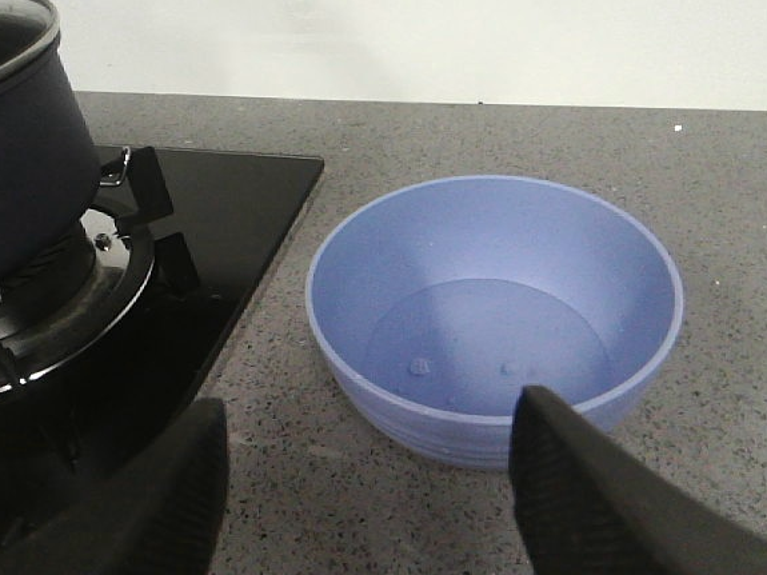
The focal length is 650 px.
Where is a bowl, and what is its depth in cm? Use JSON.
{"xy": [464, 290], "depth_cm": 33.8}
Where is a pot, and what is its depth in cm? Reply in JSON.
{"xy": [19, 166], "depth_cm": 29.6}
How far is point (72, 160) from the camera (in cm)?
32.9
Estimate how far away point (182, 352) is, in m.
0.340
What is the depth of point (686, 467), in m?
0.272
